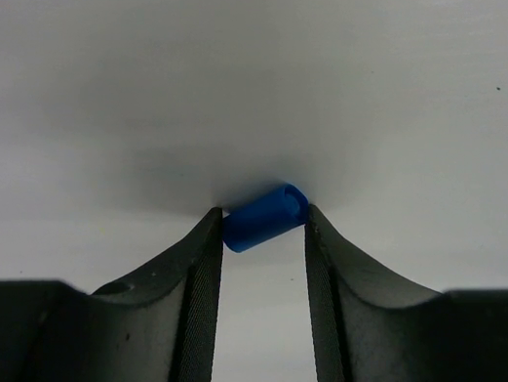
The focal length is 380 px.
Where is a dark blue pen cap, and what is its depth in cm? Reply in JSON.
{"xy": [279, 211], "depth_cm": 13.5}
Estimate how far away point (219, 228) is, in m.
0.132
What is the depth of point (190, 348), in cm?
8.4
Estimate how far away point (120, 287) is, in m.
0.076
